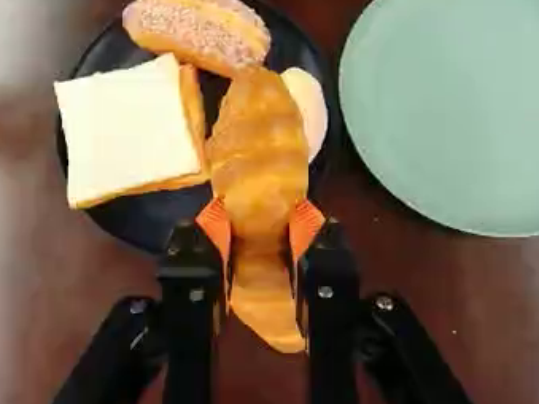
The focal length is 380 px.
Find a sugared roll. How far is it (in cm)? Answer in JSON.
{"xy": [186, 18], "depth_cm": 31.7}
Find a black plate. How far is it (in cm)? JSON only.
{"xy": [140, 220], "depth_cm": 33.2}
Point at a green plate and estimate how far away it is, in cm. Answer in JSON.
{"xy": [490, 97], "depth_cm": 34.6}
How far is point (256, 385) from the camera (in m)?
0.304
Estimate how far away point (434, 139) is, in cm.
33.9
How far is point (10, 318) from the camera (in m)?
0.326
